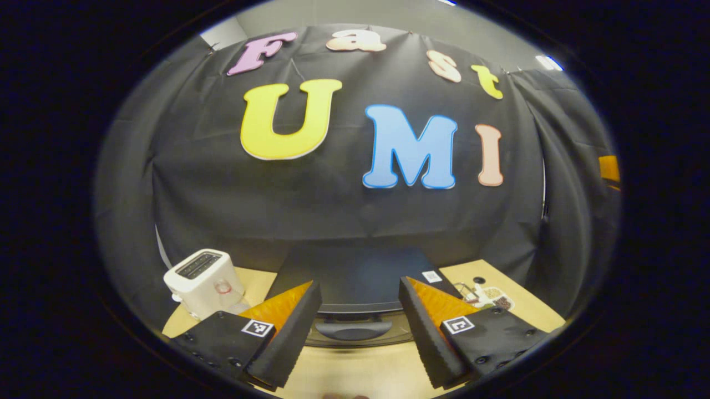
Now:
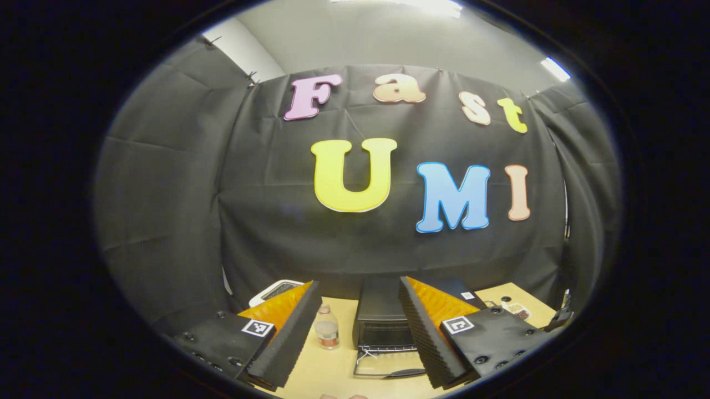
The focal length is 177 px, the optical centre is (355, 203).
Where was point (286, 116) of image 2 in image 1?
[229, 72]
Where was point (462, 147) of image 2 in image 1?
[425, 96]
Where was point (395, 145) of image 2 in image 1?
[339, 85]
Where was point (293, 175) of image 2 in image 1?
[222, 125]
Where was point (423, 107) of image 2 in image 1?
[381, 56]
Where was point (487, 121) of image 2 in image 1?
[457, 78]
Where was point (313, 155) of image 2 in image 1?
[245, 102]
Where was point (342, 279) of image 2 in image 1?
[274, 249]
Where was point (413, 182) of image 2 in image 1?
[359, 126]
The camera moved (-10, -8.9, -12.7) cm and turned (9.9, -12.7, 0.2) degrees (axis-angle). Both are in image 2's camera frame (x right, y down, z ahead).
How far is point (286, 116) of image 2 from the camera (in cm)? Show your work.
In image 1: (229, 72)
Lens distortion: too large to triangulate
Depth by eye ≈ 73.9 cm
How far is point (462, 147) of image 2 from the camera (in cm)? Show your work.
In image 1: (425, 96)
Lens distortion: too large to triangulate
Depth by eye ≈ 65.3 cm
